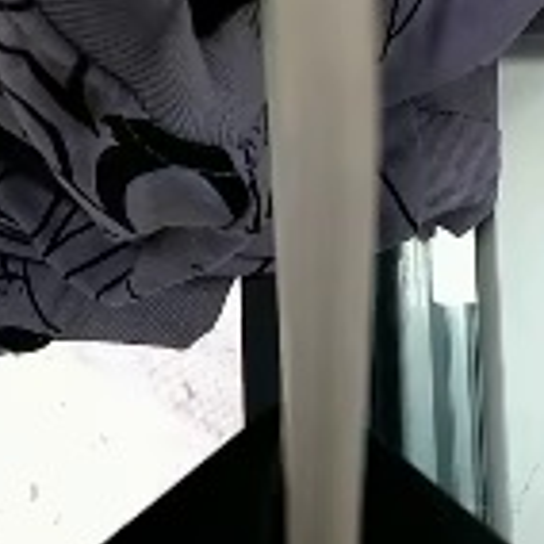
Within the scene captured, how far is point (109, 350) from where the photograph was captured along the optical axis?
0.319 m

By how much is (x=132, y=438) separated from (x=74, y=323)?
0.048 meters

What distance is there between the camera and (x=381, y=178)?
0.345 meters

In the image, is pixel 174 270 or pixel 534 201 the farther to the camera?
pixel 534 201

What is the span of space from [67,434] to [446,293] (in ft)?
0.538

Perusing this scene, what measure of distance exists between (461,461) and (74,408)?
163mm

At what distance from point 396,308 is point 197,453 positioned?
4.03 inches

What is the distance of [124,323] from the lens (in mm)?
315

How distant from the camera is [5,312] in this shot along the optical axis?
29.1cm

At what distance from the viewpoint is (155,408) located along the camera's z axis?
324 millimetres

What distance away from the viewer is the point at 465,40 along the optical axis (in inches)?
12.41

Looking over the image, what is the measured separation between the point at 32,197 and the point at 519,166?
8.57 inches

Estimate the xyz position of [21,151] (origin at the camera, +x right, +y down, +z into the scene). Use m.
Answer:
(-0.073, -0.035, 0.269)

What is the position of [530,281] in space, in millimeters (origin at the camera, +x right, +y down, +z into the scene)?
(111, 4, 395)

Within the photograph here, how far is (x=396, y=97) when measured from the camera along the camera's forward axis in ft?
1.060

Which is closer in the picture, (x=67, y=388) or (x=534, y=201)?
(x=67, y=388)

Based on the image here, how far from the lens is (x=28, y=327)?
294 mm

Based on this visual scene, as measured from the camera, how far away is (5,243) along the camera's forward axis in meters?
0.289

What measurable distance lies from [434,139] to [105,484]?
17.8 centimetres

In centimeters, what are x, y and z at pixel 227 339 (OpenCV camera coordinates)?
(-1.6, 2.5, 33.7)
